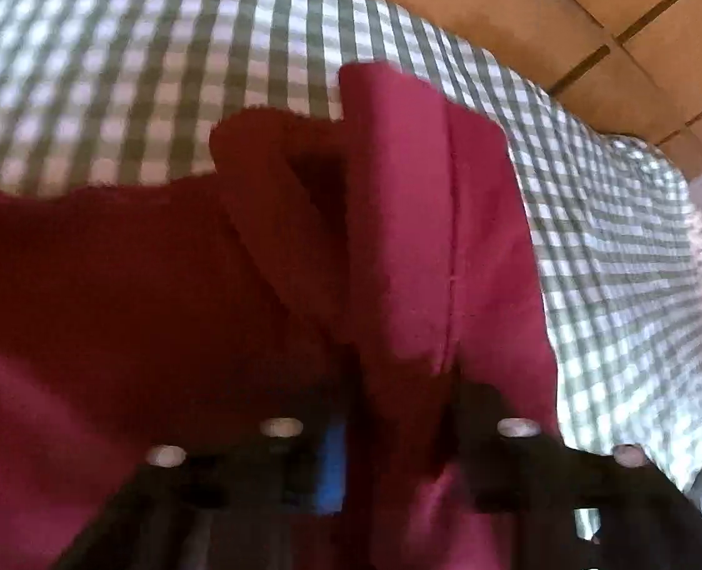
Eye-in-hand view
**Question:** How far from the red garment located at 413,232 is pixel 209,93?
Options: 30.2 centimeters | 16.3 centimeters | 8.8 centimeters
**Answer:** 16.3 centimeters

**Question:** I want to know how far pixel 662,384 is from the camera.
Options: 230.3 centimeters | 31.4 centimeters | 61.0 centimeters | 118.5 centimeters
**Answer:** 31.4 centimeters

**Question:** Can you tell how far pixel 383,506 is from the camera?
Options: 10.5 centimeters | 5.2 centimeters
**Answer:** 10.5 centimeters

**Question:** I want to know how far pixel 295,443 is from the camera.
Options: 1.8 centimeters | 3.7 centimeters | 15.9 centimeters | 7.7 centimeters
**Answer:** 7.7 centimeters

